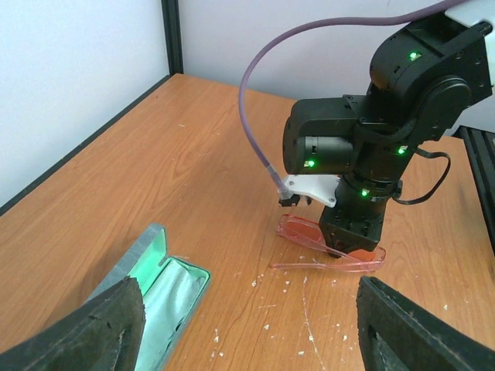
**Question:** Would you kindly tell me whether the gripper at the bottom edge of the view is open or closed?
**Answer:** The gripper is open, with its fingers well apart.

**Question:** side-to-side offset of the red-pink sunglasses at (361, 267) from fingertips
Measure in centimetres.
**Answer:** 15.4 right

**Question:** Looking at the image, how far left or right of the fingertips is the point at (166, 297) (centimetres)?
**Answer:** 9.8 left

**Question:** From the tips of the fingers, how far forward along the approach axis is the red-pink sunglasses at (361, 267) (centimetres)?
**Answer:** 25.6

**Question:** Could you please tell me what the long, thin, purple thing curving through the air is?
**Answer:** It appears to be a cable or tube.

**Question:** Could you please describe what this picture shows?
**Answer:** A black robotic arm with small green lights and a purple cable reaches down to a reddish translucent item on a brown wooden surface, with an open teal case nearby and dark gripper fingers at the bottom edges.

